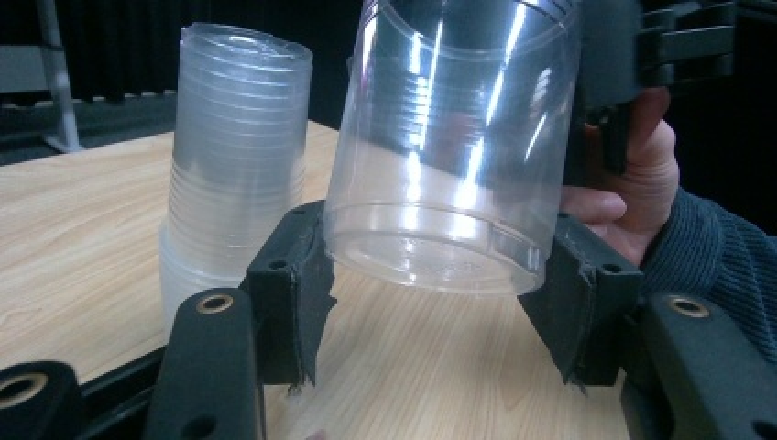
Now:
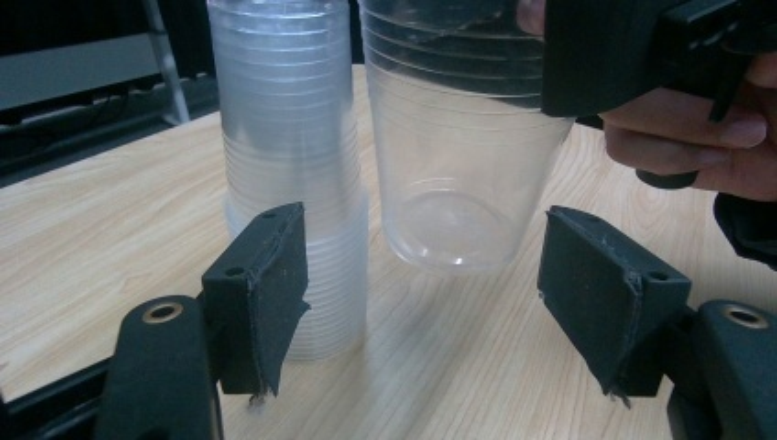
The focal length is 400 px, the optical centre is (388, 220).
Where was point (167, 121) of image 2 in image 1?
[50, 144]
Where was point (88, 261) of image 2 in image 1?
out of view
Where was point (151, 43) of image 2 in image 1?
[42, 57]
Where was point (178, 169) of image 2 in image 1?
[81, 197]
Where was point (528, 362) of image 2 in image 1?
[442, 398]
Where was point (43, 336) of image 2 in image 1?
out of view
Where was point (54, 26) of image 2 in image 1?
out of view
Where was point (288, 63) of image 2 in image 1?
[253, 107]
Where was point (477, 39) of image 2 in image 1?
moved
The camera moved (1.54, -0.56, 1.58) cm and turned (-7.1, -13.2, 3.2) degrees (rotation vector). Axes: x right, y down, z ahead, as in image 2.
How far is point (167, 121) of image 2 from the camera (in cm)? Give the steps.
Match in image 1: (50, 144)
Lens distortion: small
Without the rotation = (50, 144) rotated by (7.1, 13.2, -3.2) degrees = (174, 121)
Parallax in x = 174 - 167 = 7 px, too small to triangulate
Estimated depth: about 171.4 cm
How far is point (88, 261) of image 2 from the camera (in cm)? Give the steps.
Match in image 1: out of view, so can't triangulate
Estimated depth: about 28.1 cm
